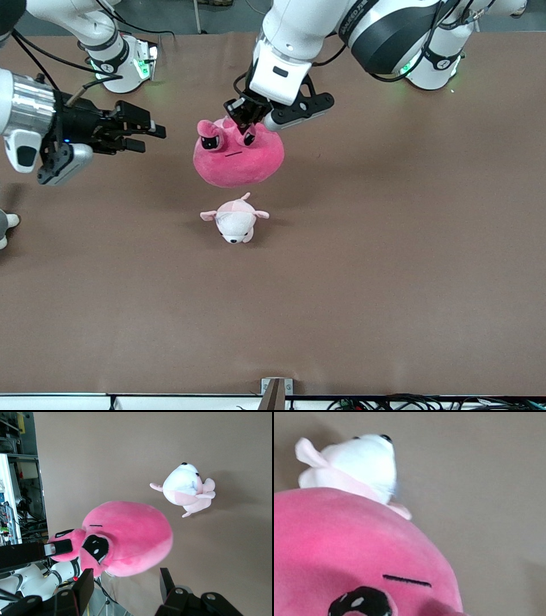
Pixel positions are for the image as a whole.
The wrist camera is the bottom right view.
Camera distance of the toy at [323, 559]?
I'd say 182 mm.
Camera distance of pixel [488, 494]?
I'd say 679 mm.
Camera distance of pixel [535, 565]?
I'd say 777 mm.
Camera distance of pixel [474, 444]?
I'd say 640 mm.
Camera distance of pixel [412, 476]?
I'd say 602 mm.
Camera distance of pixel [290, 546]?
I'd say 184 mm.
